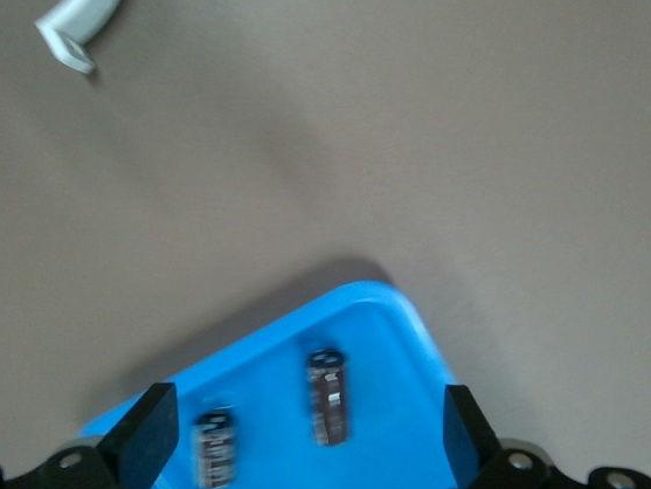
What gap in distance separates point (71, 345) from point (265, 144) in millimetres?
205

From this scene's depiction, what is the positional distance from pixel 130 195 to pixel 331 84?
15.6 centimetres

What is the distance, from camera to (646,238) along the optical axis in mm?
314

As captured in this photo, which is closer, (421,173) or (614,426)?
(421,173)

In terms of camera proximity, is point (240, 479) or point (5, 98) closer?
point (5, 98)

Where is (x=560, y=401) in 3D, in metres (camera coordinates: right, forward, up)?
(0.180, 0.342, -0.121)

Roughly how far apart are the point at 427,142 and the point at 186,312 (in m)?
0.21

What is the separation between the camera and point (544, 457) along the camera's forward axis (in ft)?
0.35

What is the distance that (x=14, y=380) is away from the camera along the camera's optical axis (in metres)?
0.34

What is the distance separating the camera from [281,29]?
0.949 ft

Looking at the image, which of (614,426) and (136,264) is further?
(614,426)

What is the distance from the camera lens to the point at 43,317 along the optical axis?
332 millimetres

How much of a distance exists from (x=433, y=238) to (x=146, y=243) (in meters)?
0.20

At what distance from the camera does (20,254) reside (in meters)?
0.32

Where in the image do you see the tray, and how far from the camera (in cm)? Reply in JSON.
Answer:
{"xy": [413, 322], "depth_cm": 29.4}

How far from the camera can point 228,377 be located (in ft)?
1.11

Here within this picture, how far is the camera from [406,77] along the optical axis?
29.4cm

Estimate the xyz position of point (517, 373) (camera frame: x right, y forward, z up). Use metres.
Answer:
(0.145, 0.337, -0.097)
